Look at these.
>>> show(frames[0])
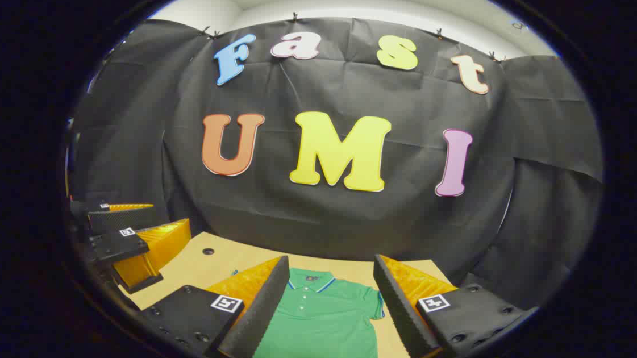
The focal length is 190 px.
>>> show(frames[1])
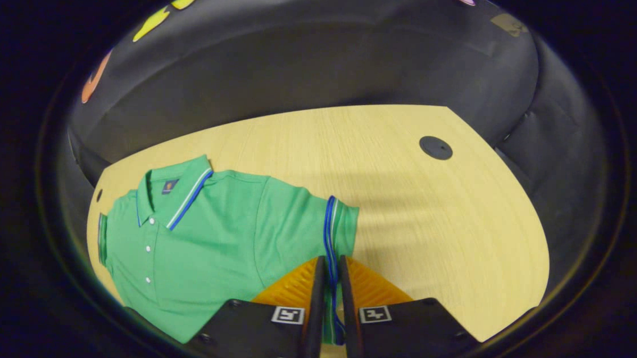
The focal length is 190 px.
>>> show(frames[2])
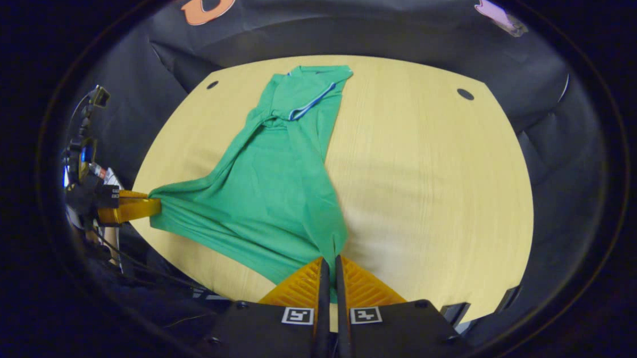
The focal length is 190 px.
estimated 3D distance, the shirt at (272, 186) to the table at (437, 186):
0.260 m.
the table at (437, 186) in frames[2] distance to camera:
0.240 m.
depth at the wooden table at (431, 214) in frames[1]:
0.145 m.
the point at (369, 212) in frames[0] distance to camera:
0.655 m.
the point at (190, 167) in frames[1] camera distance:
0.216 m.
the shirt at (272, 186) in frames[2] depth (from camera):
0.280 m.
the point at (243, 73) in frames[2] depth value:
0.512 m.
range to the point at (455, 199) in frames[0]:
0.609 m.
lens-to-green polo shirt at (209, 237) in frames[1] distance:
0.152 m.
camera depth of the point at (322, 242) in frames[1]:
0.148 m.
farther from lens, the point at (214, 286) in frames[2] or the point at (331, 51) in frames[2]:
The point at (331, 51) in frames[2].
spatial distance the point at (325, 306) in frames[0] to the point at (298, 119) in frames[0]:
0.729 m.
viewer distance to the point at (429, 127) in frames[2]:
0.290 m.
